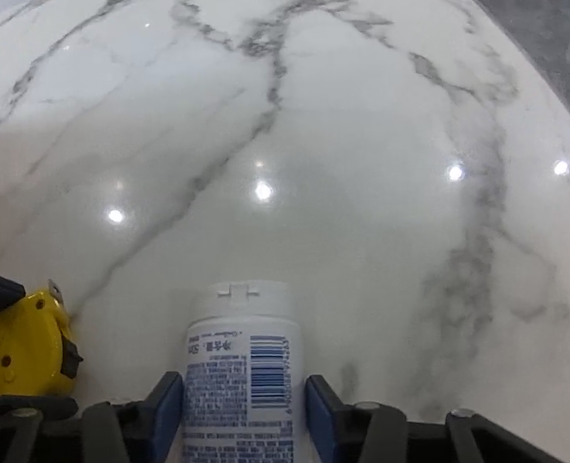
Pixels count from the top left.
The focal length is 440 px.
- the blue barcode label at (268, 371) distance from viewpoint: 128 millimetres.
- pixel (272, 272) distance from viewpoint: 198 millimetres.
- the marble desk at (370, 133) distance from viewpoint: 246 millimetres.
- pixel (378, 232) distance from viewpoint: 208 millimetres.
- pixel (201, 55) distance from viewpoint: 298 millimetres.
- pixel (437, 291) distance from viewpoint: 190 millimetres.
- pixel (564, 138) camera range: 249 millimetres.
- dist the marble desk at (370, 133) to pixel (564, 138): 139 millimetres.
